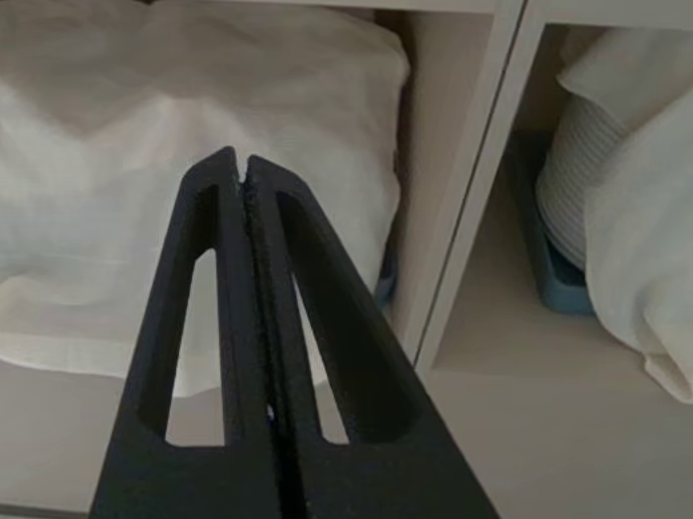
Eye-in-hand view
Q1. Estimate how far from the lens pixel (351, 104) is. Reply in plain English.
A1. It's about 84.4 cm away.

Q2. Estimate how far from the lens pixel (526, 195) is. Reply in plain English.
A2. It's about 105.1 cm away.

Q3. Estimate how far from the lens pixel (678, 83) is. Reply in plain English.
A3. It's about 79.8 cm away.

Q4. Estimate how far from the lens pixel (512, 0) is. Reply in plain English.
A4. It's about 60.2 cm away.

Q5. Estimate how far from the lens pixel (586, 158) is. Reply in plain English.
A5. It's about 90.9 cm away.

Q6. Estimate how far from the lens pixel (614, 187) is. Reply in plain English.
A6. It's about 84.5 cm away.

